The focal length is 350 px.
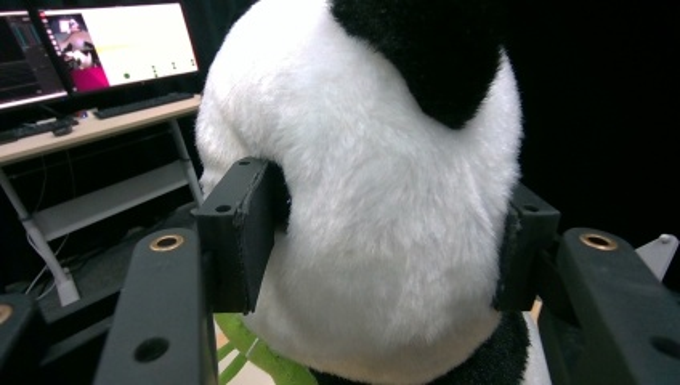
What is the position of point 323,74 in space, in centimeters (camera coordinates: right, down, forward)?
(-0.4, -2.7, 8.0)

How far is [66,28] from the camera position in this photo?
5.222 feet

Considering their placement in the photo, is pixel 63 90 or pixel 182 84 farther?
pixel 182 84

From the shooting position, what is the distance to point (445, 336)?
0.272 feet

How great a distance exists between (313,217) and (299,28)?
0.046 metres

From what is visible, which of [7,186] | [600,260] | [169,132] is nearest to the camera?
[600,260]

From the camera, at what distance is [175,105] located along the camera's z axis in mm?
1638

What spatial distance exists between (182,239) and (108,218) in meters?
2.295

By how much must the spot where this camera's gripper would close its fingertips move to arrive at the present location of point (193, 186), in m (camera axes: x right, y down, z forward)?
(-0.868, -0.031, 1.932)

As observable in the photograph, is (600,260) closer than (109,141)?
Yes

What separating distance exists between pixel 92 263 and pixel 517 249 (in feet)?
7.474

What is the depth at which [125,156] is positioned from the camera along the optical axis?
1834 mm

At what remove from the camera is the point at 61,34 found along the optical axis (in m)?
1.583

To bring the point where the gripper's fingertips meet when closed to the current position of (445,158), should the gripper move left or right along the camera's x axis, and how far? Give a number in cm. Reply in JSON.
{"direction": "right", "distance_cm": 1.9}

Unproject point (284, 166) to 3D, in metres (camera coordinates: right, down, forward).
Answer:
(-0.014, -0.007, 0.087)

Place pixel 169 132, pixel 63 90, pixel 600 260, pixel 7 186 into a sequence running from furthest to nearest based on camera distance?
pixel 169 132 > pixel 63 90 > pixel 7 186 > pixel 600 260

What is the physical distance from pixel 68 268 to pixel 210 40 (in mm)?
1479

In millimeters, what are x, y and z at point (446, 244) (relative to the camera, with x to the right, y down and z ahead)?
(24, 12, 79)

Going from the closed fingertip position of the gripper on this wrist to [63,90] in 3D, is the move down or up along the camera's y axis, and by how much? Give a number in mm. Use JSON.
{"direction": "up", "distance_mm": 475}

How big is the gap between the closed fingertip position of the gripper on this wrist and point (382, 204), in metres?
0.031

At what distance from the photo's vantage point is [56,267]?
162.2cm

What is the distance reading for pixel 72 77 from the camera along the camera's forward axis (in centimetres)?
163.9

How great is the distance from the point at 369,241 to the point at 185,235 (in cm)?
4.1

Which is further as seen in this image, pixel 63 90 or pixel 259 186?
pixel 63 90

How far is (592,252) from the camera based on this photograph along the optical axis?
0.229ft

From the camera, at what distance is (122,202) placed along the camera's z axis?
1826mm
